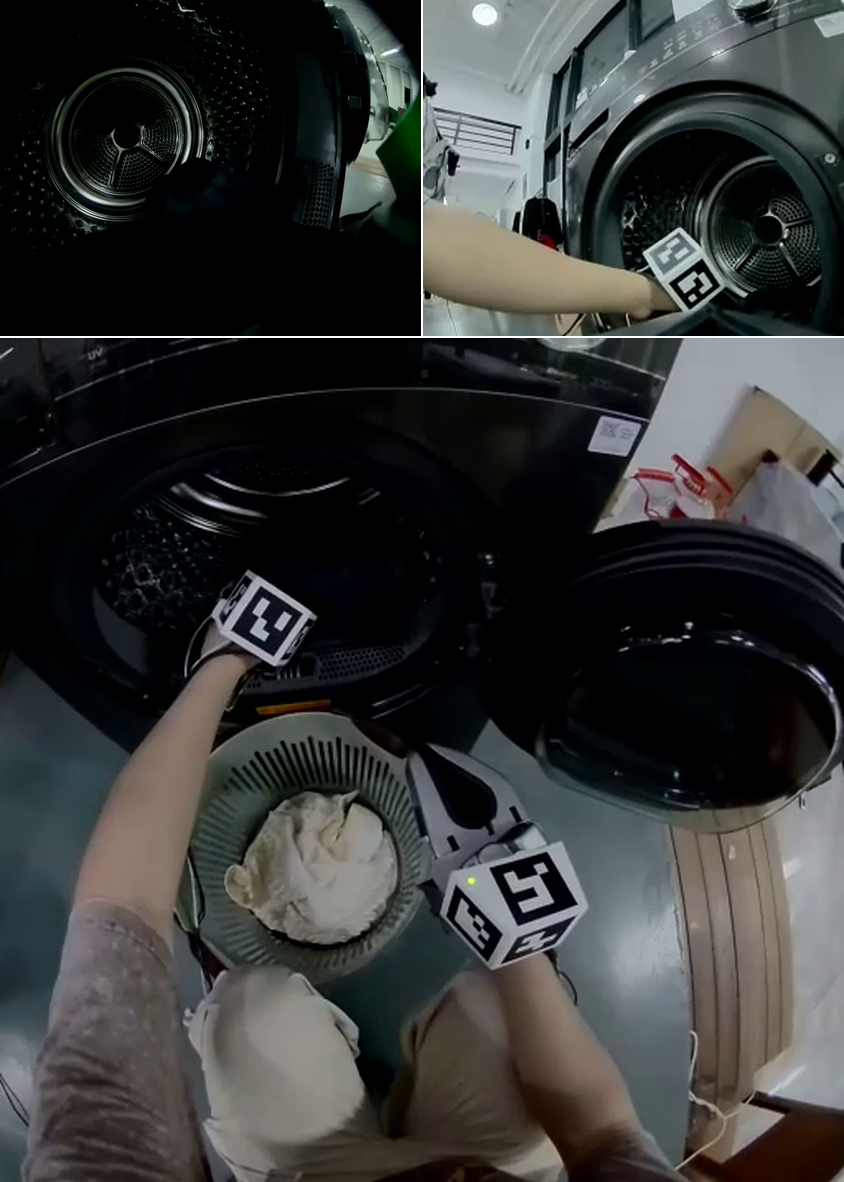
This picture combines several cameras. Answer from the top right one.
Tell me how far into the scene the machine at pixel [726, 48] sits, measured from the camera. 25.6 centimeters
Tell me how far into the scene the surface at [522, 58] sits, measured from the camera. 461.0 centimeters
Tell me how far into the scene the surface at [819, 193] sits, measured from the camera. 15.7 centimeters
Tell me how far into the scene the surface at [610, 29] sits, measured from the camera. 366.0 centimeters
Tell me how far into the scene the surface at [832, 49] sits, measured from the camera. 16.0 centimeters
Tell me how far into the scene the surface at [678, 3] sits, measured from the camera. 179.7 centimeters
